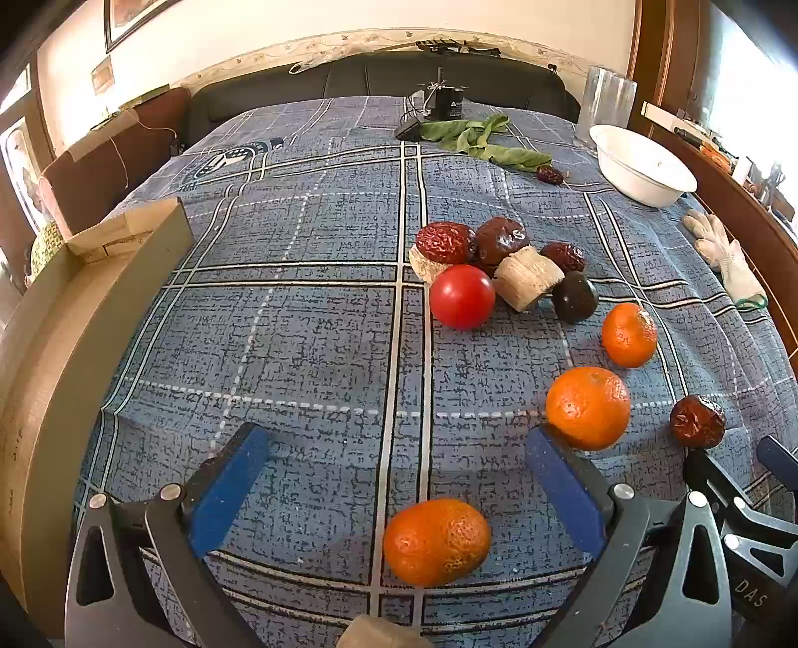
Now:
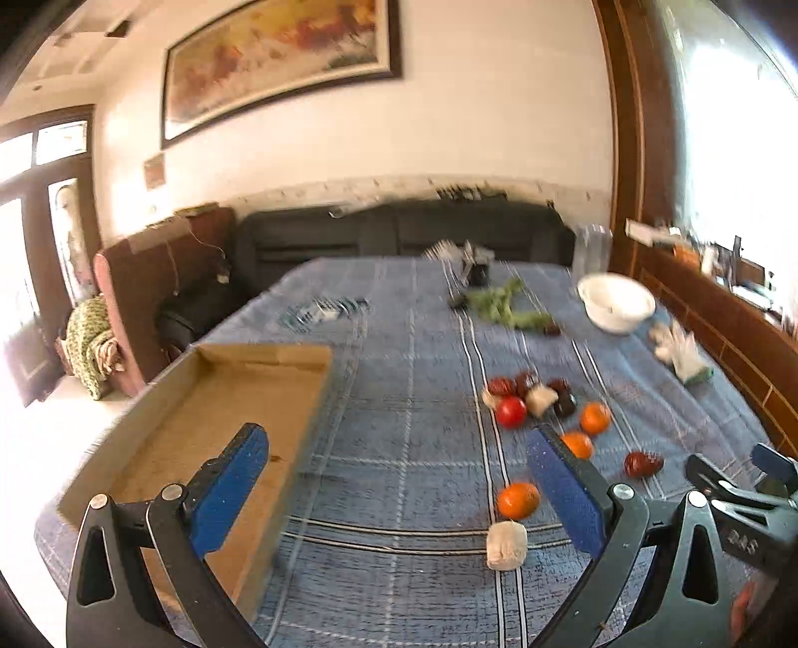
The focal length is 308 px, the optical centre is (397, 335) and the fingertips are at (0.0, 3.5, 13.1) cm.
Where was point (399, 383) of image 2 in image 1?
[276, 238]
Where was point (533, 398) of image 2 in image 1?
[513, 271]
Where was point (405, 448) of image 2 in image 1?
[241, 365]
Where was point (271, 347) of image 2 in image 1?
[122, 217]
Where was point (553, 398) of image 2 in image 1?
[552, 278]
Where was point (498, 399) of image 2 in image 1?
[437, 266]
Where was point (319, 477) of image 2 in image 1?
[117, 420]
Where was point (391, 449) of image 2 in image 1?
[219, 367]
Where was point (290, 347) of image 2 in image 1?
[134, 210]
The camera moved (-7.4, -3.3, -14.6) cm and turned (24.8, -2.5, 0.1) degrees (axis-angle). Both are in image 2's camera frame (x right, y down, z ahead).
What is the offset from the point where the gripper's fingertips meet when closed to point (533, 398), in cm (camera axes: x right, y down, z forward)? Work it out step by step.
In image 1: (513, 271)
Lens distortion: small
With the camera's turn undone = (513, 271) rotated by (-24.8, 2.5, -0.1) degrees = (529, 406)
Shift in y = 406 - 398 = 8 px, too small to triangulate
Estimated depth ≈ 27.7 cm
Right of the camera ≈ 13.4 cm
Down from the camera ≈ 6.1 cm
Offset = (right, down, depth) - fingertips = (13.4, 6.1, 27.7) - (0.0, 3.5, 13.1) = (13.4, 2.6, 14.6) cm
Between the fingers? no
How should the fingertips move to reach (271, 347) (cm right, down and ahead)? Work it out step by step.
In image 1: (122, 217)
Lens distortion: too large to triangulate
Estimated depth ≈ 34.8 cm
Right of the camera ≈ -15.3 cm
Down from the camera ≈ 1.4 cm
Offset = (right, down, depth) - fingertips = (-15.3, 1.4, 34.8) - (0.0, 3.5, 13.1) = (-15.3, -2.1, 21.7) cm
Between the fingers? no
